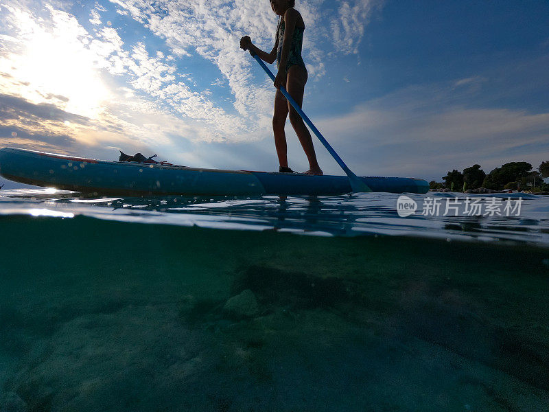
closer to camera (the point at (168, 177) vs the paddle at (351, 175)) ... the point at (168, 177)
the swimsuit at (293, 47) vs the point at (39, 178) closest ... the point at (39, 178)
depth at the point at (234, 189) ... 6ft
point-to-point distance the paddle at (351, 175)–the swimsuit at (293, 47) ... 3ft
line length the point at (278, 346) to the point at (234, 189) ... 4ft
